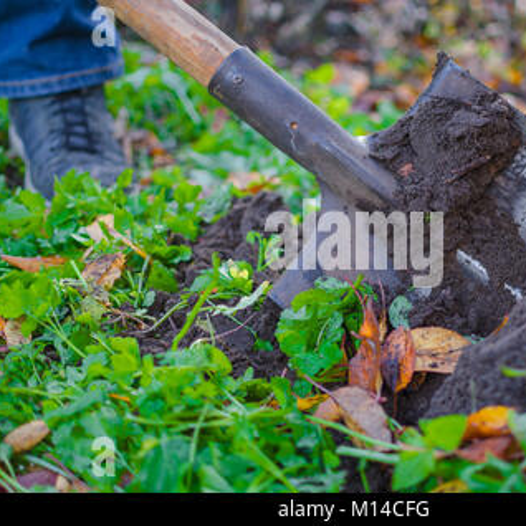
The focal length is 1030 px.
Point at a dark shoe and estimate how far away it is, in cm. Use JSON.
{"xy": [65, 138], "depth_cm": 86.6}
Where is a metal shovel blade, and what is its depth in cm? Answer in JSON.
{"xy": [521, 189], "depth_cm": 63.7}
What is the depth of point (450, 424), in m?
0.507
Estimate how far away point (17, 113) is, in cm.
87.8
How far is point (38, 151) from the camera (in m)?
0.864
